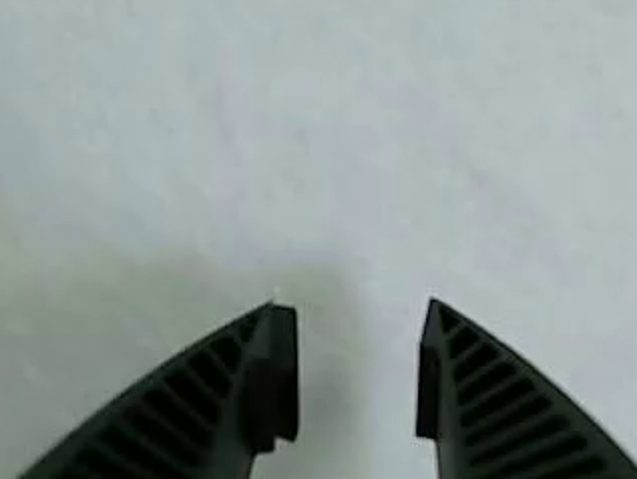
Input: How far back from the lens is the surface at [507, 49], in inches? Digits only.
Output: 6.0
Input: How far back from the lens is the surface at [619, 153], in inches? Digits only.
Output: 5.8
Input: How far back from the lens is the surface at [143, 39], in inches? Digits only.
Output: 6.0
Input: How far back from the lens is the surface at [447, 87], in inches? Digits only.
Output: 5.9
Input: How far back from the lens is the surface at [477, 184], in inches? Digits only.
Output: 5.8
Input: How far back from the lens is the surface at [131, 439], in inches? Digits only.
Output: 3.9
